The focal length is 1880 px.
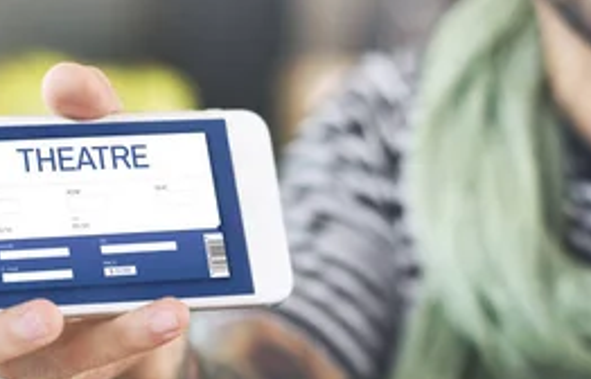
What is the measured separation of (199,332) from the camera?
44.2 inches

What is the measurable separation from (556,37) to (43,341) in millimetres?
483

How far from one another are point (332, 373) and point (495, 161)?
6.4 inches

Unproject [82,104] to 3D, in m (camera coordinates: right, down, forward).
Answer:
(-0.09, -0.04, 0.81)

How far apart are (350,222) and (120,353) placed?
41 centimetres

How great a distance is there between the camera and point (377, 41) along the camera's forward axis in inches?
116

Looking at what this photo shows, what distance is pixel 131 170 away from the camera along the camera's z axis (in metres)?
0.81

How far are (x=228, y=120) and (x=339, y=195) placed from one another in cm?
35

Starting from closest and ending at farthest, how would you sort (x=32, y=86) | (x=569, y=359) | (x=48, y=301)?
(x=48, y=301) < (x=569, y=359) < (x=32, y=86)

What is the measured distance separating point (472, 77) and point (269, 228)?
0.36 metres

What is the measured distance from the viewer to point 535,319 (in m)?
1.07

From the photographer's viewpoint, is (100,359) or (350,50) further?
(350,50)

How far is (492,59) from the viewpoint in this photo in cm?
116

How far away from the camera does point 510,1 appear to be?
117 cm

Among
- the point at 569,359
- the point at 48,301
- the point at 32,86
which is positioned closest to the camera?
the point at 48,301

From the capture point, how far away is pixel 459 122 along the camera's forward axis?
115cm

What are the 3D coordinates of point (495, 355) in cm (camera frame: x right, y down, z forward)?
(12, 10, 110)

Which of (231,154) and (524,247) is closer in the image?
(231,154)

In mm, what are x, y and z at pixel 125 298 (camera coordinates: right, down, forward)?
(-71, 46, 786)

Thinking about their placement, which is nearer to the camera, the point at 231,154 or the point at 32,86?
the point at 231,154

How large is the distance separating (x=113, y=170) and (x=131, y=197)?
0.05 ft

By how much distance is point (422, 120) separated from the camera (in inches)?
45.9

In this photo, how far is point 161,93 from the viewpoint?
114 inches
